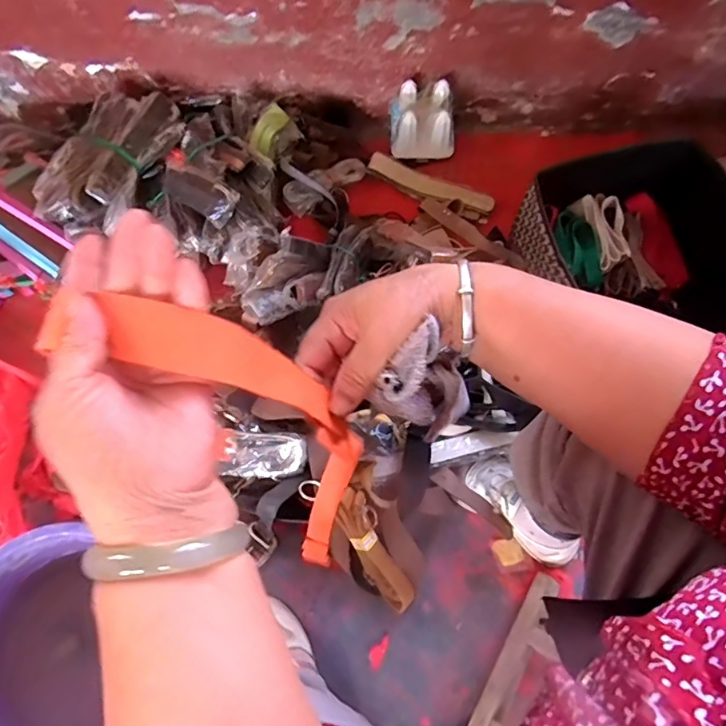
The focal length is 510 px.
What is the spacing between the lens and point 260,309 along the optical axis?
68.5 centimetres

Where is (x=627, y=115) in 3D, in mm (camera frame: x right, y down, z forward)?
(549, -514, 1054)

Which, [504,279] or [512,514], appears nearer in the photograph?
[504,279]

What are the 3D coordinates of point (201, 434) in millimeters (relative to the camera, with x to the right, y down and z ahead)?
(-79, 35, 250)

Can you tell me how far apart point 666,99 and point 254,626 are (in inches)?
49.69

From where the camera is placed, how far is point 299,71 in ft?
3.231

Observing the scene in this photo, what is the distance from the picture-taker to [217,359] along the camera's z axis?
0.830 feet

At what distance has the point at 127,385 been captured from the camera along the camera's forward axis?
256 millimetres

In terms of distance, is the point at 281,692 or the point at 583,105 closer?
the point at 281,692

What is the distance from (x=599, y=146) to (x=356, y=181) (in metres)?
0.507

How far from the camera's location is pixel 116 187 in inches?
33.21

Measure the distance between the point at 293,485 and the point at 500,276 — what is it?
0.451 meters

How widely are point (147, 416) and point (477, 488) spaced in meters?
0.576

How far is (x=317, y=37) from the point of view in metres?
0.909

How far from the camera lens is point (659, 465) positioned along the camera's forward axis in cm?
29.8

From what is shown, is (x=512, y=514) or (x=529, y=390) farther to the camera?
(x=512, y=514)

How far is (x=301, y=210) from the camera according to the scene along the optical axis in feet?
3.139

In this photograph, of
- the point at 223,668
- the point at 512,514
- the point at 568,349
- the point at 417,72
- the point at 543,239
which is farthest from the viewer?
the point at 417,72

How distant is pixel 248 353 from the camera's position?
0.267m

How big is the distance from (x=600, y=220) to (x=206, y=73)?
31.21 inches

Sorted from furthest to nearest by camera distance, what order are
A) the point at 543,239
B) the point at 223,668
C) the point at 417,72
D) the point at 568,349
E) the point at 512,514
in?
1. the point at 417,72
2. the point at 543,239
3. the point at 512,514
4. the point at 568,349
5. the point at 223,668

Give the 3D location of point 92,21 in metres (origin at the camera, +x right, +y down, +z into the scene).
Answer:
(-0.472, -0.594, 0.884)

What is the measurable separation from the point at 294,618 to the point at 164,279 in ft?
1.992
